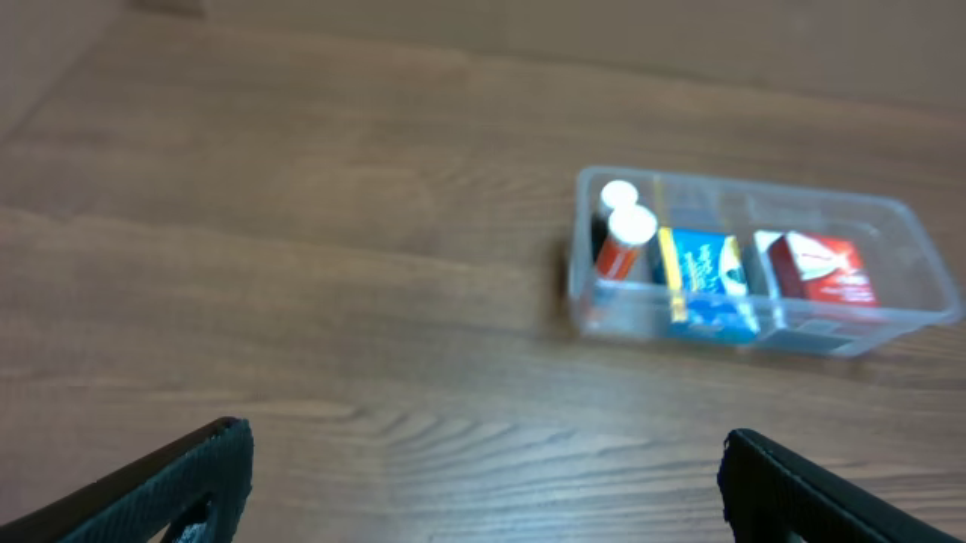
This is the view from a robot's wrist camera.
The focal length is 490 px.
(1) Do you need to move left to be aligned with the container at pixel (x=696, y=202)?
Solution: No
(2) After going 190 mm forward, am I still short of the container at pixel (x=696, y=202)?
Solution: Yes
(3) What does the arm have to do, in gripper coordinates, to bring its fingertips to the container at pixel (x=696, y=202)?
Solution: Right 206 mm, down 76 mm and forward 387 mm
